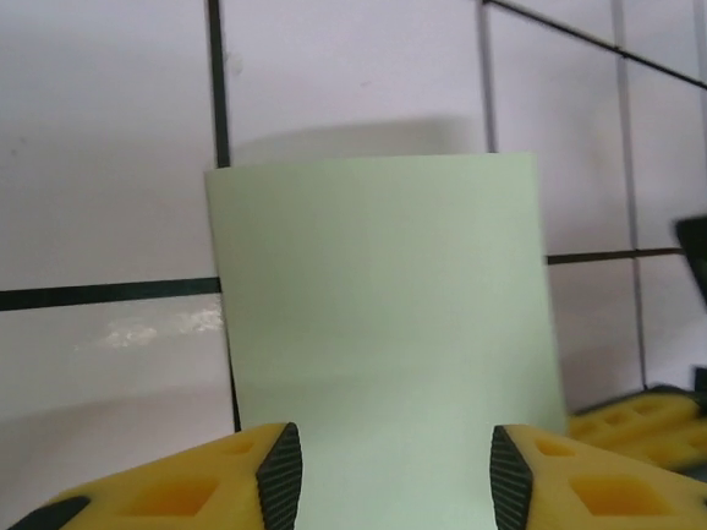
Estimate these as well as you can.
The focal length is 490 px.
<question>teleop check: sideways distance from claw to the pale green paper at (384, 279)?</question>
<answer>0.003 metres to the left</answer>
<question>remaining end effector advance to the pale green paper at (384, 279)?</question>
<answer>0.055 metres</answer>
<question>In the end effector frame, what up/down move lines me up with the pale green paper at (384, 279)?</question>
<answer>0.008 metres up</answer>
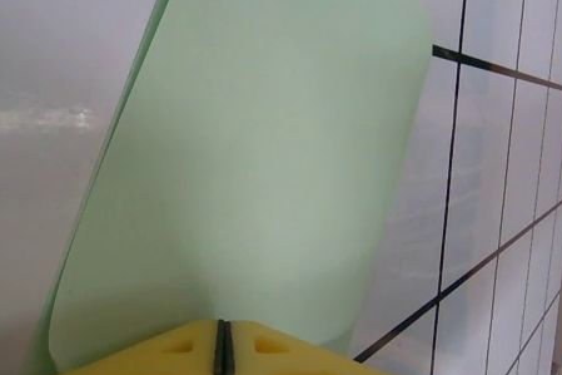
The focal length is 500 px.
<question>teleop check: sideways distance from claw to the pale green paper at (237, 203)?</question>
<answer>0.003 metres to the right</answer>
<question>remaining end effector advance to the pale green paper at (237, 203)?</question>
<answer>0.020 metres</answer>
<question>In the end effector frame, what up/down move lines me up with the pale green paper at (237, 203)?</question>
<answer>0.019 metres up</answer>
